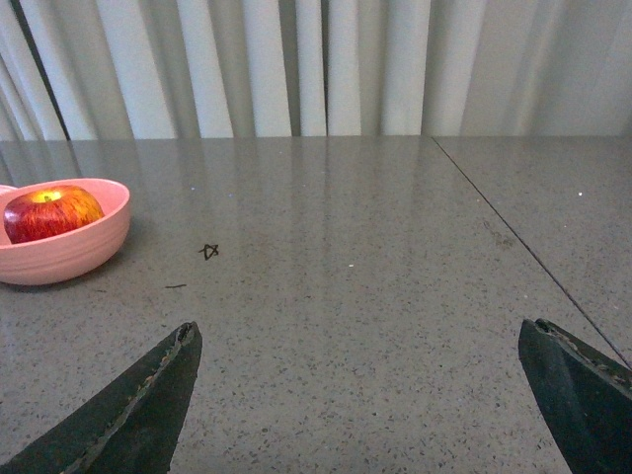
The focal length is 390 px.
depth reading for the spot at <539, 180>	53 cm
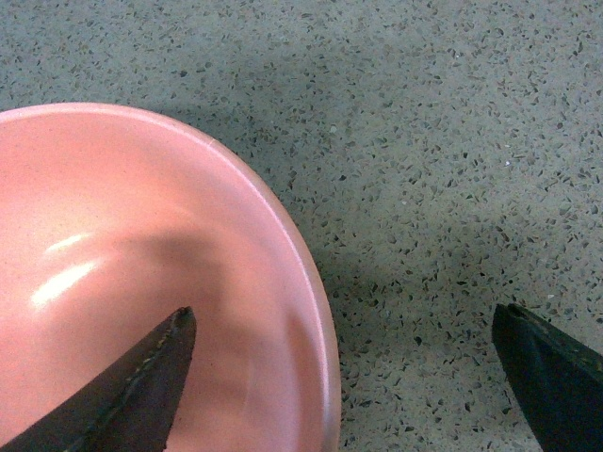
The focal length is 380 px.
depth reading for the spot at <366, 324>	14 cm
